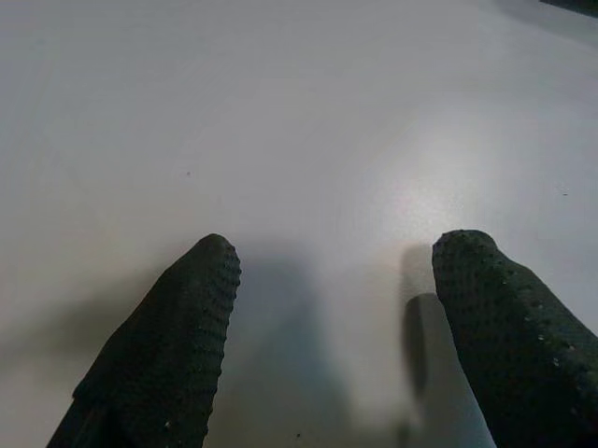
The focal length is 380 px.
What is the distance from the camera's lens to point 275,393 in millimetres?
95

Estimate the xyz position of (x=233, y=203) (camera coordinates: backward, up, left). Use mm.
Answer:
(-127, 7, 24)

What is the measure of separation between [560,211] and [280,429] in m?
0.111

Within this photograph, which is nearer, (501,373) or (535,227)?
(501,373)

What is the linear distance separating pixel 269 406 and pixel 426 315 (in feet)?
0.159

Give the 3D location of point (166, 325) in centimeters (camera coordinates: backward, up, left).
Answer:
(-6.3, -1.7, 2.3)

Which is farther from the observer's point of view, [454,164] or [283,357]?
[454,164]

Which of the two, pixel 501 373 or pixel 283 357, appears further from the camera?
pixel 283 357

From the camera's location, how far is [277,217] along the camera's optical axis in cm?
12.4

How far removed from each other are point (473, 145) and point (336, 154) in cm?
5.1

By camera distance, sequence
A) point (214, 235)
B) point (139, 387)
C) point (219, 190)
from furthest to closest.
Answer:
1. point (219, 190)
2. point (214, 235)
3. point (139, 387)

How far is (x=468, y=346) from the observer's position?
0.260 ft

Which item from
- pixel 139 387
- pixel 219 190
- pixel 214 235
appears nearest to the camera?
pixel 139 387

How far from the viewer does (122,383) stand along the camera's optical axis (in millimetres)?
56

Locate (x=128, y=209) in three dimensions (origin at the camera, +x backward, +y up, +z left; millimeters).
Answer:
(-126, 5, 59)

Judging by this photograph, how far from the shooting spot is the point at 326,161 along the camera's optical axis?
13.5 centimetres

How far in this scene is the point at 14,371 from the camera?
9.7 centimetres

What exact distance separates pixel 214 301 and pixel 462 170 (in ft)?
0.326

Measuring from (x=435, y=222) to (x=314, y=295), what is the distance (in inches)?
1.84

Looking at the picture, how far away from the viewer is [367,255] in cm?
11.7

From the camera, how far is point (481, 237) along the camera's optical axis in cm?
8.5

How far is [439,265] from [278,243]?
0.048 meters

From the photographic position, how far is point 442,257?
9.3cm
